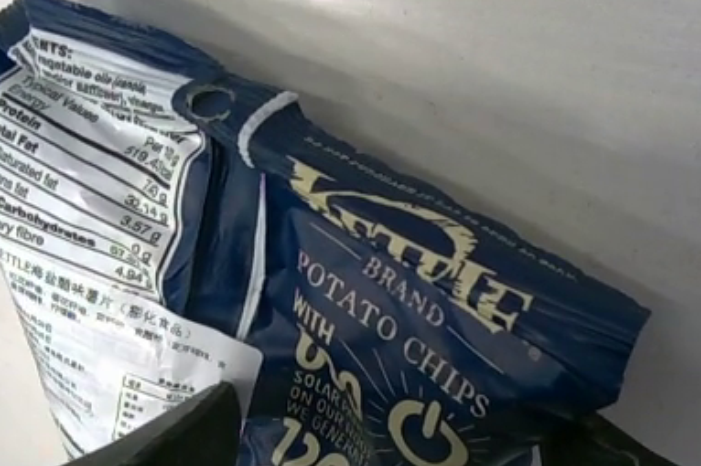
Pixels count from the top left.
Measure how far the blue-white bag near (193, 240) is from the gripper's fingertips. In inches, please. Just the number. 2.0
